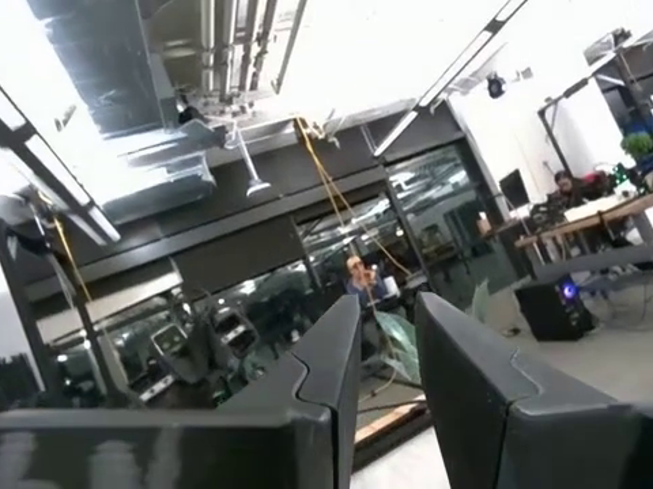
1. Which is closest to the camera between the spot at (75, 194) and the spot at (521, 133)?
The spot at (75, 194)
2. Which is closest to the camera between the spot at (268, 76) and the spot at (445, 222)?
The spot at (268, 76)
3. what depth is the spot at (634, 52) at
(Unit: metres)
4.05 m
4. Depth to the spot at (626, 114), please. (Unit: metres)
3.85 m
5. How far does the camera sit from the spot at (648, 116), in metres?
3.83 m
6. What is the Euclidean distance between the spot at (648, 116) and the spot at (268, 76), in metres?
3.42 m
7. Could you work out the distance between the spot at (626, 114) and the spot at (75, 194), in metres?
4.59 m
